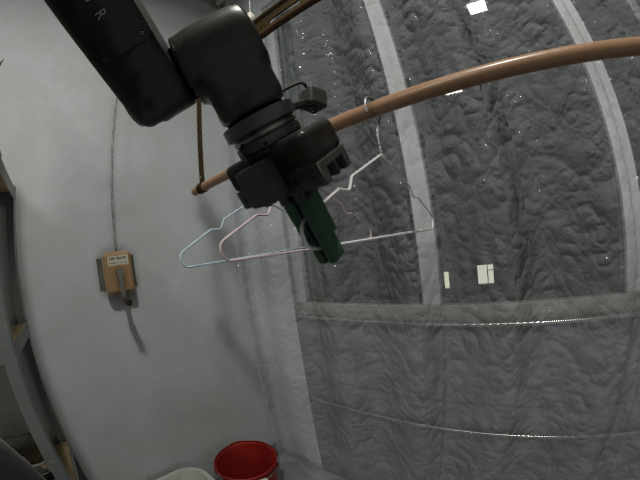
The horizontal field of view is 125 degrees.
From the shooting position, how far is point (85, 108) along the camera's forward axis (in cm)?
80.2

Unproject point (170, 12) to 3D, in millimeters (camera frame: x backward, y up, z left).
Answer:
(-1066, 1185, 779)

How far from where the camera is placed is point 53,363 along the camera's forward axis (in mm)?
647

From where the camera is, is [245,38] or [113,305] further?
[113,305]

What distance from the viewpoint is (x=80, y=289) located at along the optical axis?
0.778 meters

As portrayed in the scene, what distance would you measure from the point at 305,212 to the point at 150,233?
38.79 inches

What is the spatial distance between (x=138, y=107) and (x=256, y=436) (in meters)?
1.545

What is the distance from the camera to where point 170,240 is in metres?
1.082

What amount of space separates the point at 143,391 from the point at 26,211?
31.20 inches

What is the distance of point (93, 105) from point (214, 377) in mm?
1254

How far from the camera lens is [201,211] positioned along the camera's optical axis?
1205 millimetres

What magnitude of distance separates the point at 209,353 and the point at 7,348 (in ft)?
2.831

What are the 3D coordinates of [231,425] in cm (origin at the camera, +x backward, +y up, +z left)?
(-115.7, -87.9, 41.9)

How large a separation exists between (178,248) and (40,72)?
38.23 inches

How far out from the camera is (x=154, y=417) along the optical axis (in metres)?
0.896

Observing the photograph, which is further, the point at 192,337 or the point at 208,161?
the point at 208,161

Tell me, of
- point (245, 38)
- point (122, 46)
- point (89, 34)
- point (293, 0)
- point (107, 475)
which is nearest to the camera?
point (89, 34)

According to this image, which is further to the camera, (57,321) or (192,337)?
(192,337)

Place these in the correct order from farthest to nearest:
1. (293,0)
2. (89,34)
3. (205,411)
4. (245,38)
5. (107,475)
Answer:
1. (205,411)
2. (107,475)
3. (293,0)
4. (245,38)
5. (89,34)

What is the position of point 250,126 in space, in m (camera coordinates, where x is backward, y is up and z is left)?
(-0.220, 0.091, 0.056)

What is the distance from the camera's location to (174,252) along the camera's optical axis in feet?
3.577

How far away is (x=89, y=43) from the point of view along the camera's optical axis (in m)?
0.128

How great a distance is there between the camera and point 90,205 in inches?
32.79
